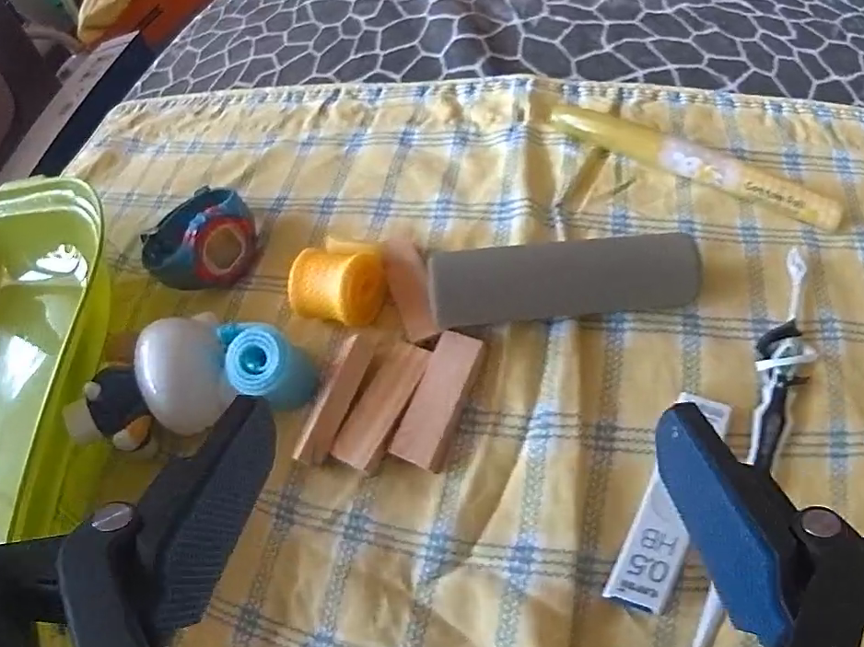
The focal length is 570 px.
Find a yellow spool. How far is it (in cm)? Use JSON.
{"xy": [336, 283], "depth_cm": 20.6}
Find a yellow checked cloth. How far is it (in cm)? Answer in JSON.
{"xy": [478, 605], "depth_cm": 15.2}
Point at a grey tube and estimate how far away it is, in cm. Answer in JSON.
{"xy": [561, 287], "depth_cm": 19.9}
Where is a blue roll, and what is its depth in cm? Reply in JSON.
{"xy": [267, 368], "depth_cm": 18.9}
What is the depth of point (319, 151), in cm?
29.8
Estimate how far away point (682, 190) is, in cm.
24.6
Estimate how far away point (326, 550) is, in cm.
17.0
